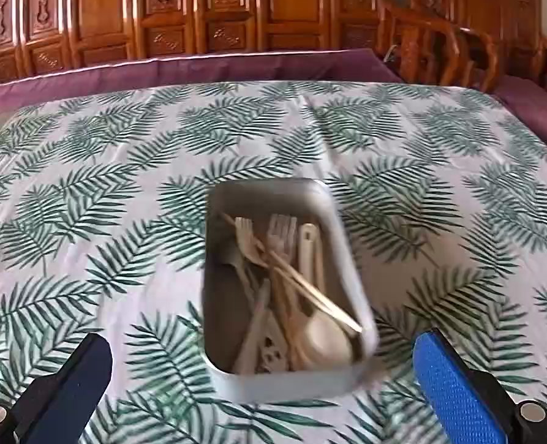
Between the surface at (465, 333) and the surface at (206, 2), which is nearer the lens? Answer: The surface at (465, 333).
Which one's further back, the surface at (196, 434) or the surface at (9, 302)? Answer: The surface at (9, 302).
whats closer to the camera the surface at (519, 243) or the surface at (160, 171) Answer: The surface at (519, 243).
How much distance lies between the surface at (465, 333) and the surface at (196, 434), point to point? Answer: 25.1 cm.
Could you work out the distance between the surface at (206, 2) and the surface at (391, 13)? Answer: 65.5 cm.
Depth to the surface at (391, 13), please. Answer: 114.0 cm.
